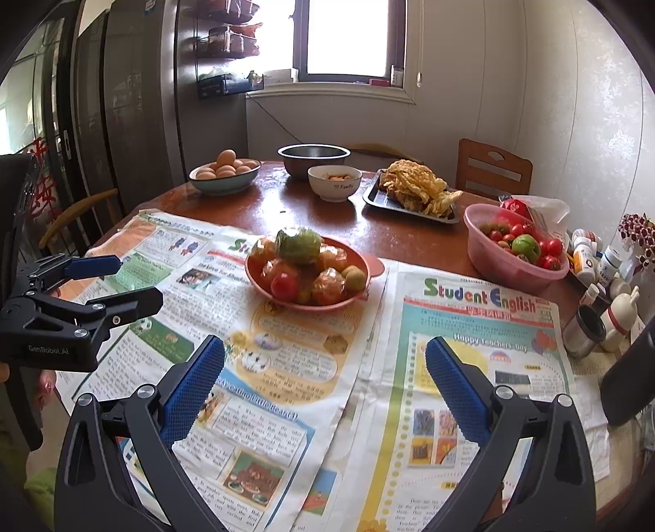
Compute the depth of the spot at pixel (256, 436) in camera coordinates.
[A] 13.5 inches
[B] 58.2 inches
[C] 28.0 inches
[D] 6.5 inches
[D] 6.5 inches

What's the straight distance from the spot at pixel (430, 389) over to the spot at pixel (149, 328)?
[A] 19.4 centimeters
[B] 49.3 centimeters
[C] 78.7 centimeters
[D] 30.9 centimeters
[D] 30.9 centimeters

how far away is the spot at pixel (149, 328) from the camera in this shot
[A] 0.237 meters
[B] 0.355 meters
[A] 0.237 meters

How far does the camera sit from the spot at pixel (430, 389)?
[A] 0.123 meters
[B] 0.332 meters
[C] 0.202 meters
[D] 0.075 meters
[C] 0.202 meters

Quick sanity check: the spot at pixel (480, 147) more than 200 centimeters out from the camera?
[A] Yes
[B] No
[B] No

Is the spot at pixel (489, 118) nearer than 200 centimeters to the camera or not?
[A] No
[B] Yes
[B] Yes

